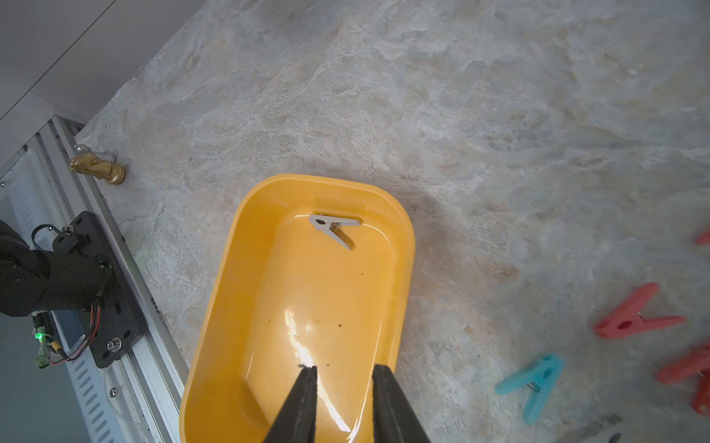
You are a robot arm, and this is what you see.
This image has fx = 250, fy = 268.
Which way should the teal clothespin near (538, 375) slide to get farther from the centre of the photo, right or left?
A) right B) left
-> A
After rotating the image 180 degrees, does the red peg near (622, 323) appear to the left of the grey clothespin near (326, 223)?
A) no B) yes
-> B
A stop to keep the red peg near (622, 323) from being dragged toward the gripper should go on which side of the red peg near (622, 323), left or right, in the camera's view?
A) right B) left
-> B
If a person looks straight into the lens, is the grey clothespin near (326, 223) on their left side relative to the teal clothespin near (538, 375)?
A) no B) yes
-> A
